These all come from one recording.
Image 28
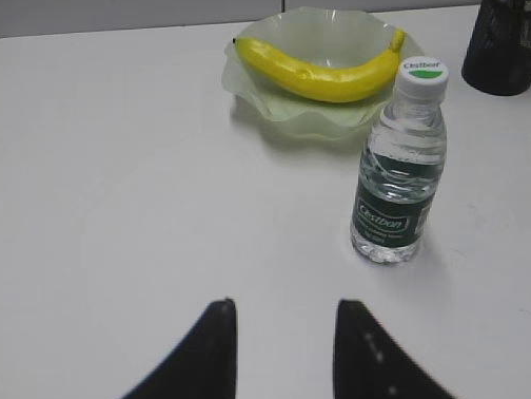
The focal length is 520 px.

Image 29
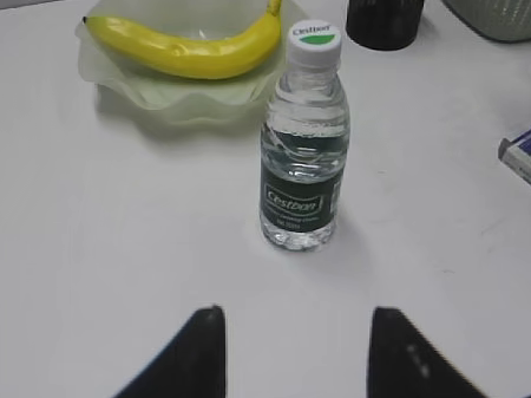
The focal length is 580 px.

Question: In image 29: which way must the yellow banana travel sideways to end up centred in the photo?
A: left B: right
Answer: B

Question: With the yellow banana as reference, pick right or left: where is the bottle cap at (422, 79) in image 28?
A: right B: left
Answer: A

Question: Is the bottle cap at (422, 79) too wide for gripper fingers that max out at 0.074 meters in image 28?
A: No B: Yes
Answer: A

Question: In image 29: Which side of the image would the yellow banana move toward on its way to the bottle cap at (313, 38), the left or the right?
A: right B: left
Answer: A

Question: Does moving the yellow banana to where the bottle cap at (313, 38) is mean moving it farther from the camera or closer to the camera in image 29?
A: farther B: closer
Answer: B

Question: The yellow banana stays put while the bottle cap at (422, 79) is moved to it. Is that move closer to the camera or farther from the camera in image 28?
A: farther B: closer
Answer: A

